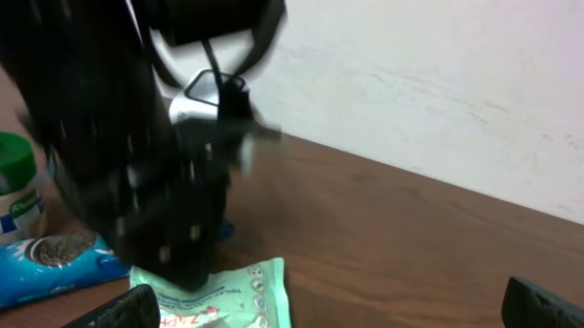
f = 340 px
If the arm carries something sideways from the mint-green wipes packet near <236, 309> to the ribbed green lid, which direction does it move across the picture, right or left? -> left
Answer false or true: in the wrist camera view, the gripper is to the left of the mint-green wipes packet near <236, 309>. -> false
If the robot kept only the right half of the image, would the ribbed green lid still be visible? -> no
